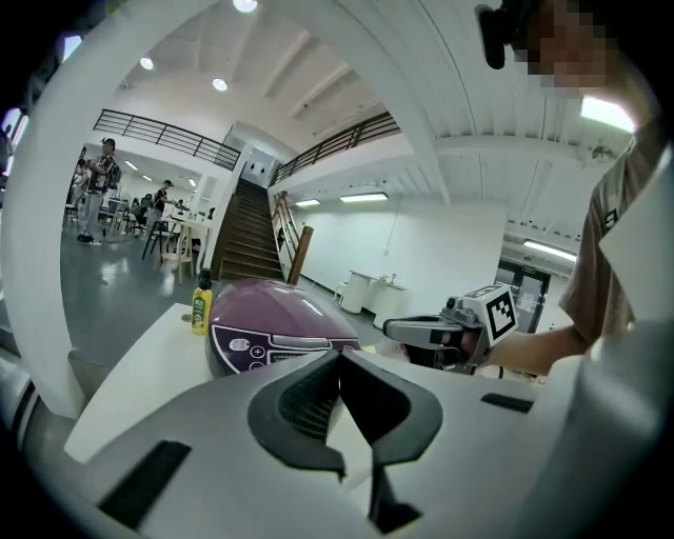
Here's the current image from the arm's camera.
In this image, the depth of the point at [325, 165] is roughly two hundred eighty-six centimetres.
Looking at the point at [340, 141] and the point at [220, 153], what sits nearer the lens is the point at [340, 141].
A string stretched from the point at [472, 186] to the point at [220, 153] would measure seven hundred sixty-six centimetres.
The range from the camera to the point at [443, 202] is two hundred thirty-eight centimetres.
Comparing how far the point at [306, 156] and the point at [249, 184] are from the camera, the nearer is the point at [306, 156].
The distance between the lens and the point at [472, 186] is one hundred eighty-five centimetres.
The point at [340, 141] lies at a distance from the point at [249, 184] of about three hundred sixty-four centimetres.
